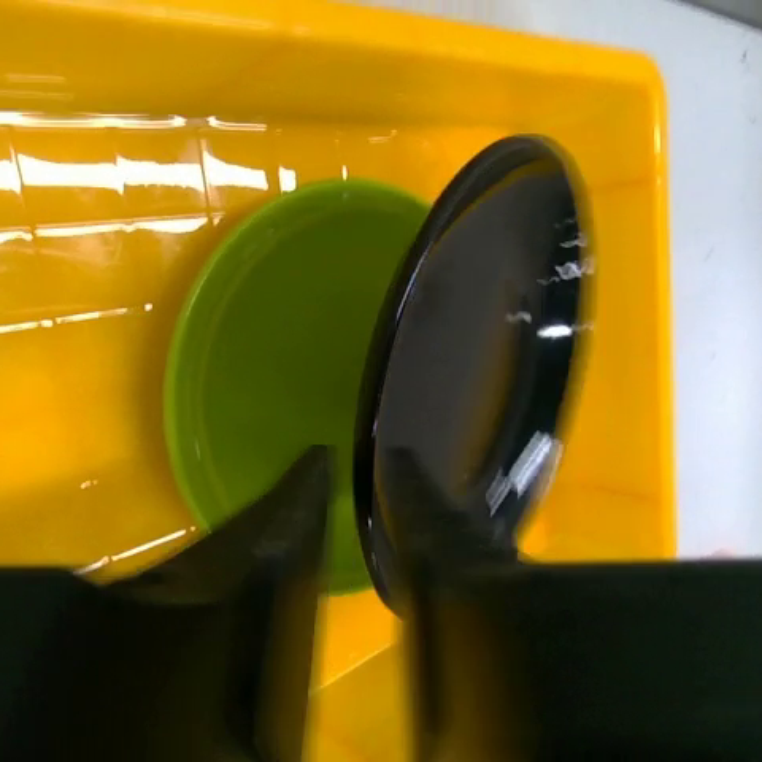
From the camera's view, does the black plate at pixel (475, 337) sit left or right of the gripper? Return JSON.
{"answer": "right"}
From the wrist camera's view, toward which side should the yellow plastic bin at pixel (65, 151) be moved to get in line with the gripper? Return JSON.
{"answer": "right"}
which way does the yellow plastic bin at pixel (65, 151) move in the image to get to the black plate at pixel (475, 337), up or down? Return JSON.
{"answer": "down"}
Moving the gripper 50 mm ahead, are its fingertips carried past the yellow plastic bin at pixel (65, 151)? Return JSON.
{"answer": false}
